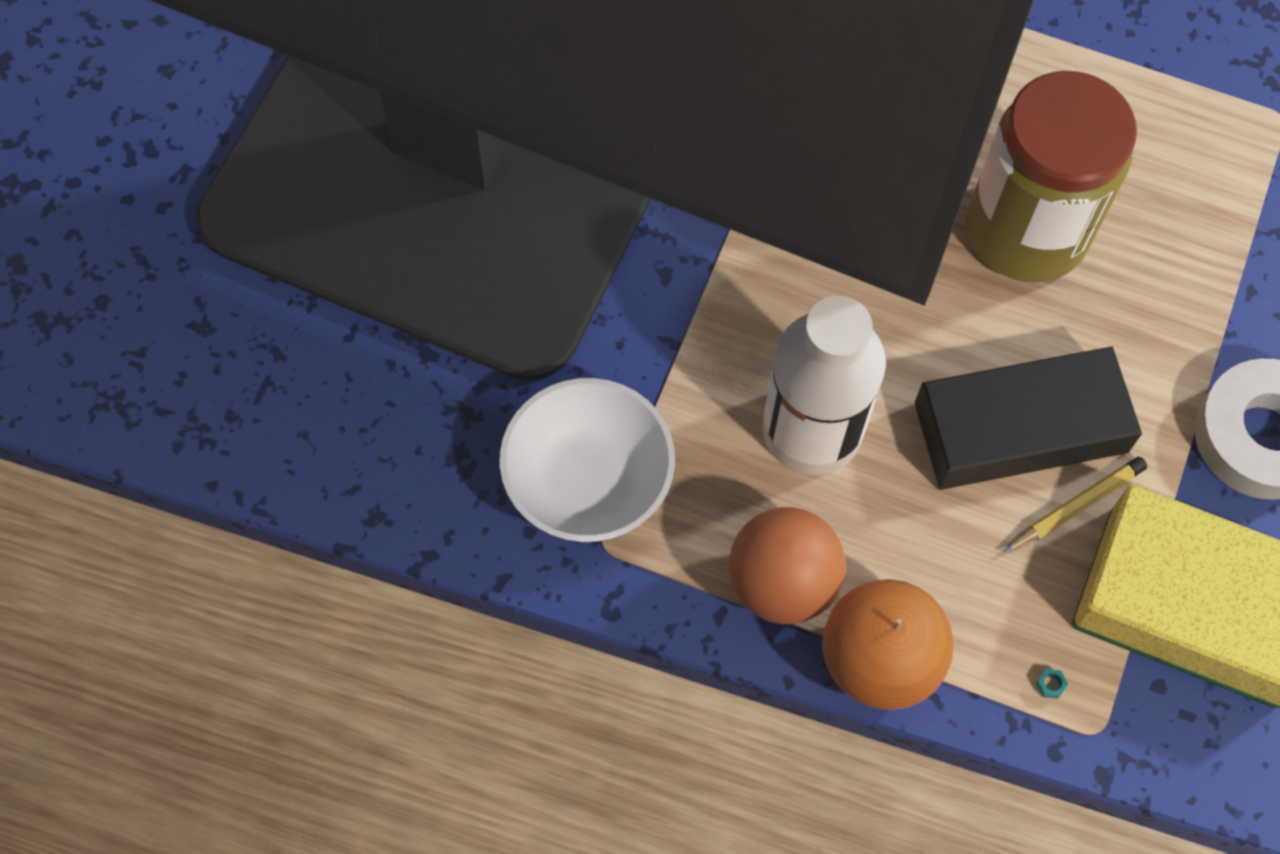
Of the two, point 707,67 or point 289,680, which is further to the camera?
point 289,680

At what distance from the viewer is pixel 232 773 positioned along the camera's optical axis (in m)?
1.762

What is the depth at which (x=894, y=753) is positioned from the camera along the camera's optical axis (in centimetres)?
177.7

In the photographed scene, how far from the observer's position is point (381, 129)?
1.008 metres

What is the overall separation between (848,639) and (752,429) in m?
0.140

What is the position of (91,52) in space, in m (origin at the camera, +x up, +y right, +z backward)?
(0.210, -0.308, -1.036)

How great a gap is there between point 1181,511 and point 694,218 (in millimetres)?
298

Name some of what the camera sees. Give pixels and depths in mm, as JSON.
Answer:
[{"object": "bottle", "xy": [823, 387], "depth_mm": 856}, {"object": "jar", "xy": [1051, 175], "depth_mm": 887}]

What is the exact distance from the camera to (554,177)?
99.8 cm

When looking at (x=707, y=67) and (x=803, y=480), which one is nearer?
(x=707, y=67)

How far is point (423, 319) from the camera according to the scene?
37.99 inches

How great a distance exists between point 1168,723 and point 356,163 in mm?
512

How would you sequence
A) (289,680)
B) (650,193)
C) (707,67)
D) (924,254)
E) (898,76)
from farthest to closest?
(289,680) > (650,193) > (924,254) > (707,67) > (898,76)

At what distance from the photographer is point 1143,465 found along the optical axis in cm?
93.9

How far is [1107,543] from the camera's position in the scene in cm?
89.7

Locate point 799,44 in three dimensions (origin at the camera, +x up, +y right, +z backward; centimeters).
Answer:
(15.2, 6.4, -73.5)

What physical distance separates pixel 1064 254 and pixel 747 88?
252mm

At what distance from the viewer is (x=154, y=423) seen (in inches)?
37.47
